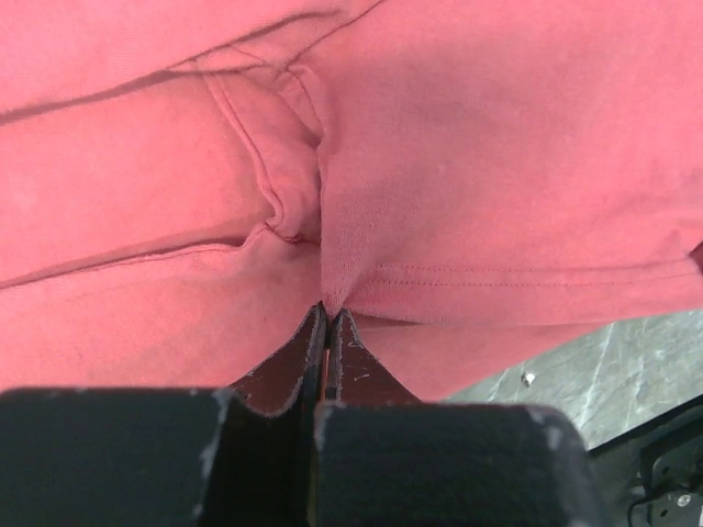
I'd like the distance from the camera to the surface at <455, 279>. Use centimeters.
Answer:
approximately 17.3 centimeters
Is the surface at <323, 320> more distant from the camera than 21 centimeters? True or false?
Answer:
false
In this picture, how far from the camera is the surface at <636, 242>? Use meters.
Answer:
approximately 0.192 meters
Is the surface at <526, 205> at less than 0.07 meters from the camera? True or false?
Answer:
false
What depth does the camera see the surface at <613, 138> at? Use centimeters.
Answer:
approximately 17.7 centimeters
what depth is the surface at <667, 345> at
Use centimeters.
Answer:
approximately 24.8 centimeters
